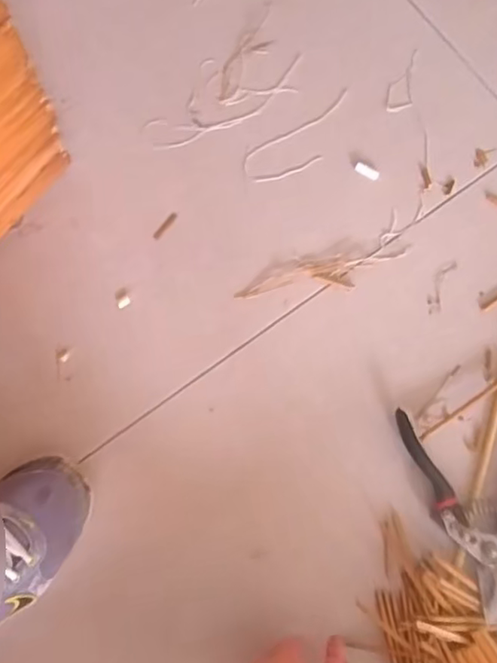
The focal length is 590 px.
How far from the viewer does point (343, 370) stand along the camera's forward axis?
1.927 ft

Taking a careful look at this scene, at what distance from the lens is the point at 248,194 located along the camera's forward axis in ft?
2.084

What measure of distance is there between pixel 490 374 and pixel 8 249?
0.507 m

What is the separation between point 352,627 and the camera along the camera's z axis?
523 millimetres

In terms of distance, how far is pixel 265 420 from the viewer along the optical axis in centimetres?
58.0

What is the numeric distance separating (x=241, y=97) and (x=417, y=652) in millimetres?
574

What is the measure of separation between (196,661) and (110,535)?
5.29 inches

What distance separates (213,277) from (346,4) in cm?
36.8

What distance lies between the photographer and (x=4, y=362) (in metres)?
0.583

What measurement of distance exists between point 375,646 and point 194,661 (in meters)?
0.158

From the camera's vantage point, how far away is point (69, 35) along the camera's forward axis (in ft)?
2.211

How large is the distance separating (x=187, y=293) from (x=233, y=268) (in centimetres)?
5.4

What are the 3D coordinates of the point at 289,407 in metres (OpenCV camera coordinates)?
(0.040, 0.075, 0.581)

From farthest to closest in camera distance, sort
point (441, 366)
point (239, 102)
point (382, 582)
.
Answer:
point (239, 102)
point (441, 366)
point (382, 582)

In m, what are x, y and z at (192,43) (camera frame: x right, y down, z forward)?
(-0.064, -0.329, 0.677)

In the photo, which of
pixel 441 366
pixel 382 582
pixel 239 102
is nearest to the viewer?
pixel 382 582

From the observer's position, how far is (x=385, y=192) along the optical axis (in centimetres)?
63.3

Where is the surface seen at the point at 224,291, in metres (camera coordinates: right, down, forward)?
(-0.024, -0.041, 0.607)

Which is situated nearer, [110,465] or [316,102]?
[110,465]

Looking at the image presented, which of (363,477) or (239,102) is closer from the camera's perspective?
(363,477)

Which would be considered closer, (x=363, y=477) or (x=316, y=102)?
(x=363, y=477)

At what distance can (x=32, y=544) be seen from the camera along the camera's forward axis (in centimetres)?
50.1

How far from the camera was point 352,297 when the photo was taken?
1.986ft
